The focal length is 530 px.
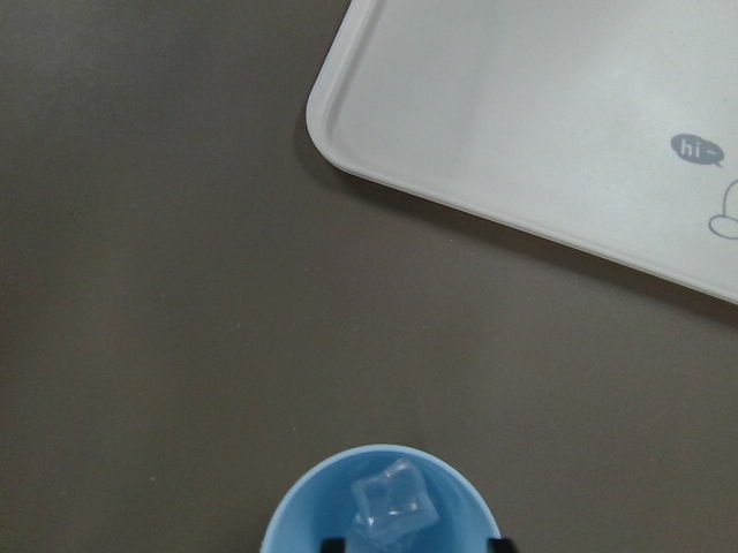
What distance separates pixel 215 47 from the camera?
0.302m

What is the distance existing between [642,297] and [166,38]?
29.4 centimetres

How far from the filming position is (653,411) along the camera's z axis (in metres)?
0.253

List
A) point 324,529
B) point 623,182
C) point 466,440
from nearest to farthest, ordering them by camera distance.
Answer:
point 324,529
point 466,440
point 623,182

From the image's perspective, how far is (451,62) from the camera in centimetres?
29.7

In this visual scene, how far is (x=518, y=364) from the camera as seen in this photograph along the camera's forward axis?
0.259m

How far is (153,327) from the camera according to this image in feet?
0.870

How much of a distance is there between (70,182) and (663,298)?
12.28 inches

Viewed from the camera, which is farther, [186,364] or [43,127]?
[43,127]

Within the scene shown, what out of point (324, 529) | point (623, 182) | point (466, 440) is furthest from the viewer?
point (623, 182)

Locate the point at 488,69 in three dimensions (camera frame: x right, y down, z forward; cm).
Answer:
(6.5, -11.4, 29.6)

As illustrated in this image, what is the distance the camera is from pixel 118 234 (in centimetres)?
27.7

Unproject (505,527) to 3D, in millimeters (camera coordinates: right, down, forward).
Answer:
(61, 115, 242)

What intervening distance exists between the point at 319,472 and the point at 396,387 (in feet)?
0.282

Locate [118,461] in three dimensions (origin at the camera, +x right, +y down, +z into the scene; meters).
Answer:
(-0.119, 0.088, 0.250)

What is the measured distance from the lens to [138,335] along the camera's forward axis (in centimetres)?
26.4

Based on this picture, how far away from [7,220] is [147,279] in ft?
0.274

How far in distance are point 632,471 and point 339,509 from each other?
13.6 cm

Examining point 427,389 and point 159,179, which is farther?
point 159,179

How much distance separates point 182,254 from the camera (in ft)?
0.898

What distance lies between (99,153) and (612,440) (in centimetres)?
29.9

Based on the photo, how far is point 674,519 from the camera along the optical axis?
9.51 inches
